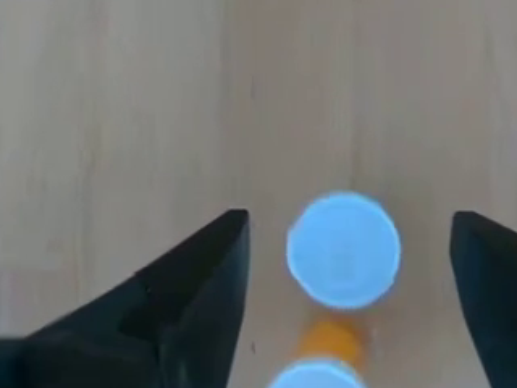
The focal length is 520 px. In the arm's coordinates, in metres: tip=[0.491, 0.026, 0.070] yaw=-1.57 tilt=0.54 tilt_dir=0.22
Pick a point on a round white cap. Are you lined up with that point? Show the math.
Round white cap: at (344, 240)
Going straight down, the gripper lands at: (352, 239)
Offset right in the image ≈ -0.001 m
Offset up in the image ≈ 0.000 m
Image right, in the arm's axes = (cos(yaw), sin(yaw)) = (cos(-1.57), sin(-1.57)) = (0.001, -1.000)
Image up, in the arm's axes = (-sin(yaw), cos(yaw)) = (1.000, 0.001)
Move = offset right * image right + offset up * image up = -0.001 * (0.001, -1.000) + 0.000 * (1.000, 0.001) = (0.000, 0.001) m
Goal = tip + move = (0.491, 0.026) + (0.000, 0.001) = (0.491, 0.027) m
Length of the move = sqrt(0.000^2 + 0.001^2) = 0.001 m
Lined up (within 0.02 m)? 0.001 < 0.02, so yes
